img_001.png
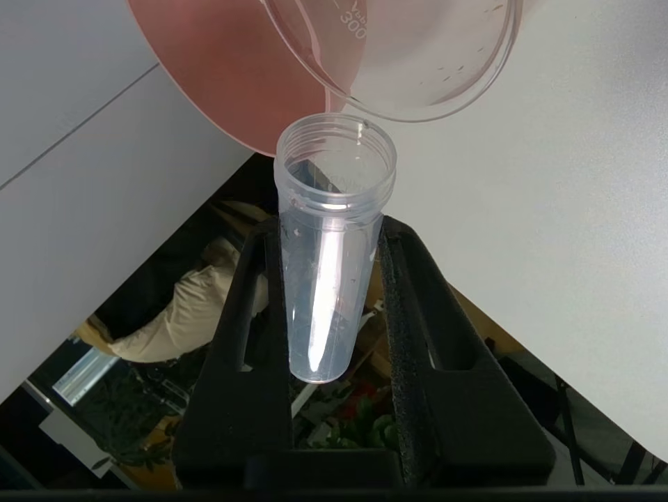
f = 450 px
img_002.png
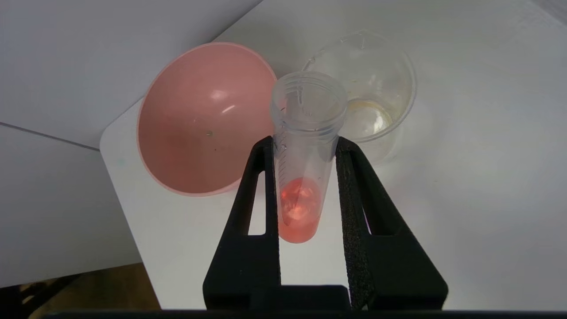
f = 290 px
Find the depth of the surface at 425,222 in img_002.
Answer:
Roughly 26.2 cm.
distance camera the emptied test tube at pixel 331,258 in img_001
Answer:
Roughly 12.3 cm.
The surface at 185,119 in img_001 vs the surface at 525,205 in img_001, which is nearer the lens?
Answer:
The surface at 525,205 in img_001.
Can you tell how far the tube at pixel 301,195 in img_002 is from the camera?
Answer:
Roughly 13.8 cm.
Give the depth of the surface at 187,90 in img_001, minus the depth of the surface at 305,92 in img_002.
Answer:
16.6 cm.
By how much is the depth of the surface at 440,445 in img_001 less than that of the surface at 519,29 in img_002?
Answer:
20.3 cm.
